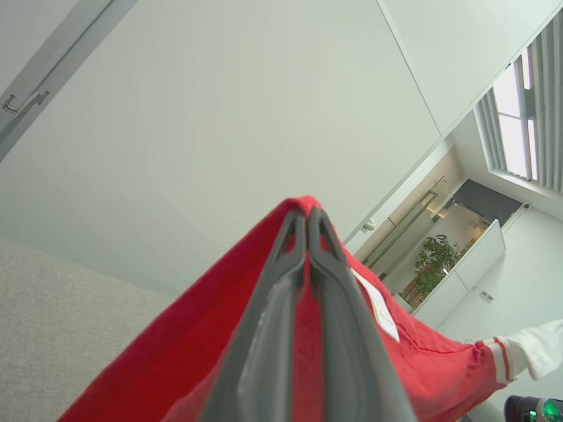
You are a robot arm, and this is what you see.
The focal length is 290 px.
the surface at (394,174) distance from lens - 102 centimeters
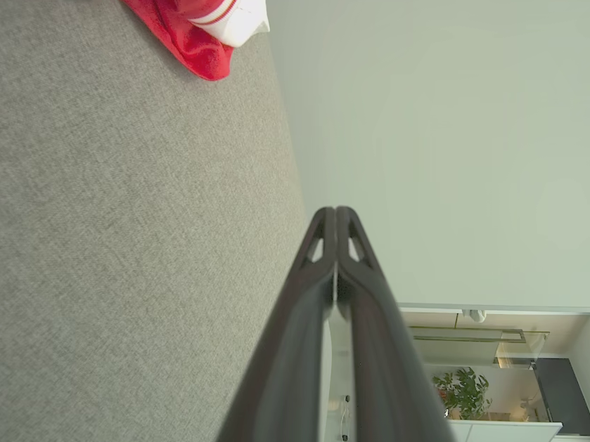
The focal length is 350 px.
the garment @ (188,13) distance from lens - 16 centimeters
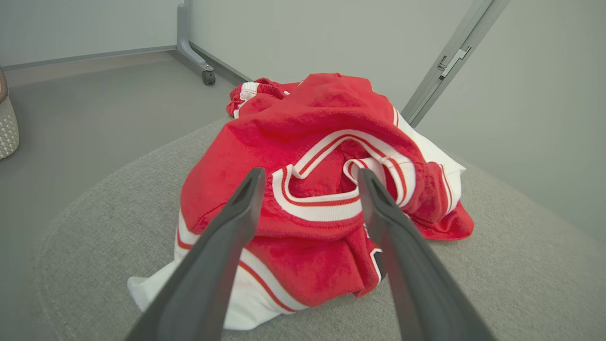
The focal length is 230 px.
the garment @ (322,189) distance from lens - 16 centimeters
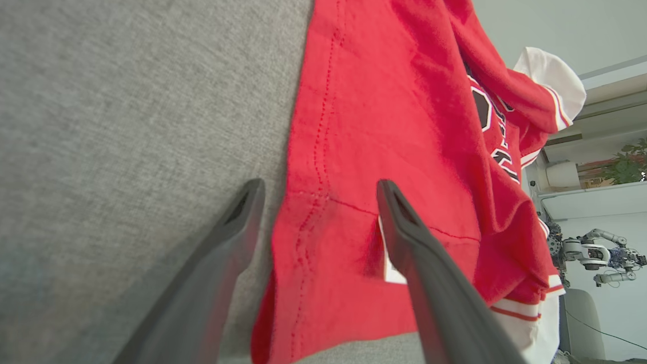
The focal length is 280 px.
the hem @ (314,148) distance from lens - 11 centimeters
